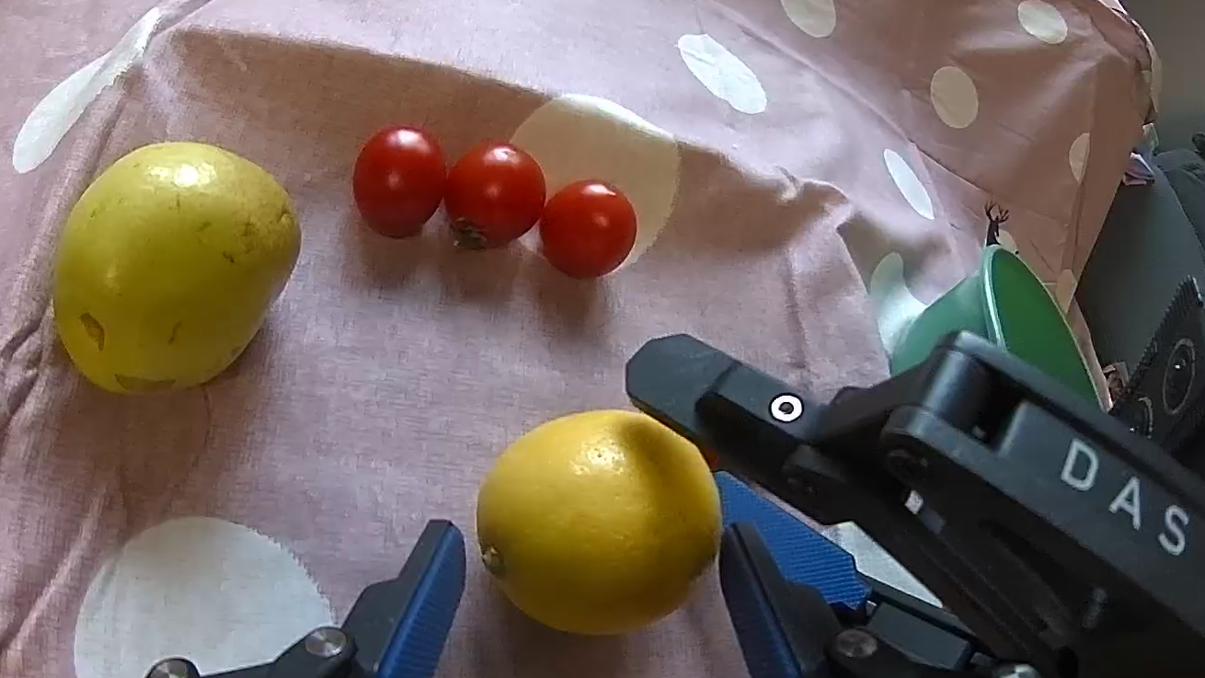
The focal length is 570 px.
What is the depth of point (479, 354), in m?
0.154
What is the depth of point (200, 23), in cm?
11.0
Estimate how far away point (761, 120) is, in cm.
28.4
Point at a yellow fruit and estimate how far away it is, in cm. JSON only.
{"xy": [597, 513], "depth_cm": 10.0}
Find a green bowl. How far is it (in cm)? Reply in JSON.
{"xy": [980, 302], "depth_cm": 19.1}
